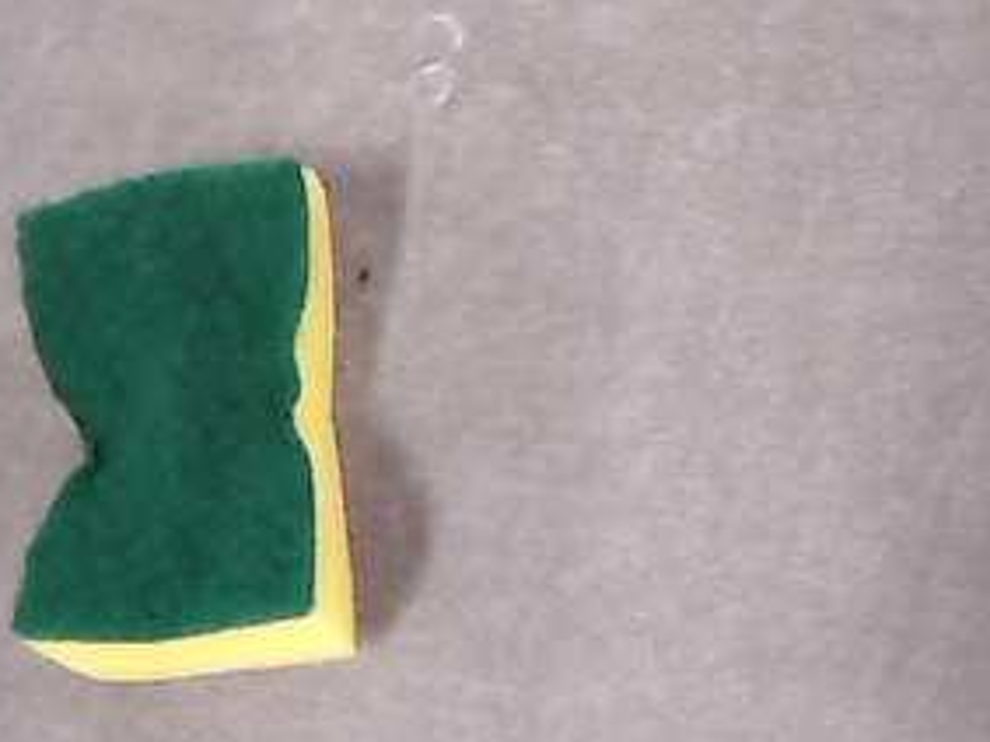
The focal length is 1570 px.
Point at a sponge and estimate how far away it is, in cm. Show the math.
Location: (190, 554)
Opposite edges: (157, 176), (188, 672)
Size in pixels = sqrt((188 - 157)^2 + (672 - 176)^2) = 497 px
Physical size ≈ 10.2 cm
Depth = focal length * physical size / size in pixels = 1570 * 10.2 / 497 = 32.2 cm
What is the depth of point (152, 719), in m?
0.34
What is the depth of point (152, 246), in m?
0.32
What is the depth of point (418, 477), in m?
0.33
